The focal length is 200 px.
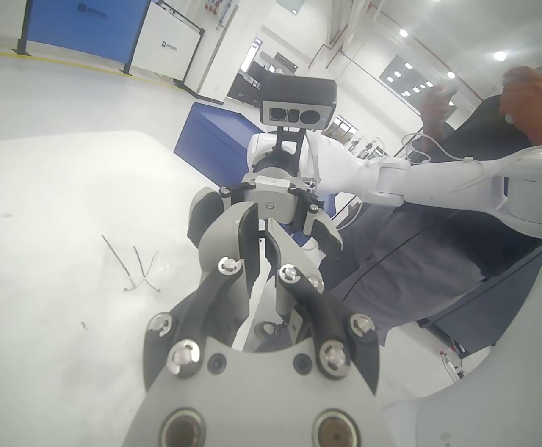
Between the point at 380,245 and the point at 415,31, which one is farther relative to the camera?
the point at 415,31

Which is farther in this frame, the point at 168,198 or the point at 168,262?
the point at 168,198

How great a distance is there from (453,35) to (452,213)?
5409 millimetres

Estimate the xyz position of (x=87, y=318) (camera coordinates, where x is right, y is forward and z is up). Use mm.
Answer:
(-228, 249, -123)

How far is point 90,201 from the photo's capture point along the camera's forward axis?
37.0 centimetres

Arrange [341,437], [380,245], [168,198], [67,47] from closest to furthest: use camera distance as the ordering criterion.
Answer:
[341,437] < [168,198] < [380,245] < [67,47]

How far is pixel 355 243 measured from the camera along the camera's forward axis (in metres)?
0.701

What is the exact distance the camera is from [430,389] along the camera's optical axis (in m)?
1.665

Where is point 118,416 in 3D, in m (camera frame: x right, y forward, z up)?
(-0.159, 0.201, -0.211)

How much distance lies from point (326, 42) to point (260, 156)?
6.693 meters

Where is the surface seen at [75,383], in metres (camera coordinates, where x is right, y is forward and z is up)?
(-0.206, 0.200, -0.175)

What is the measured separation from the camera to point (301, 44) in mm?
5058

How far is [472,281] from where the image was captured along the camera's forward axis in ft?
1.512

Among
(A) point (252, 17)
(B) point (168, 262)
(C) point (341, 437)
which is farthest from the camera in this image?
(A) point (252, 17)

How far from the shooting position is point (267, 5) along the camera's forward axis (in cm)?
373.0

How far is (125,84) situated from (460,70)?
6.279 meters

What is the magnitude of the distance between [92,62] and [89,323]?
3909mm

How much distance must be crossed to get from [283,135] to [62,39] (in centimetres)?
357.7

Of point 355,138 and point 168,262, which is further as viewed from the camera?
point 355,138

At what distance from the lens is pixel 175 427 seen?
47 millimetres

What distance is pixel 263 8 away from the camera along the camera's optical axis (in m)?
3.727

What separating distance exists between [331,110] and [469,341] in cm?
356.5

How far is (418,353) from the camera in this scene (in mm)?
1972
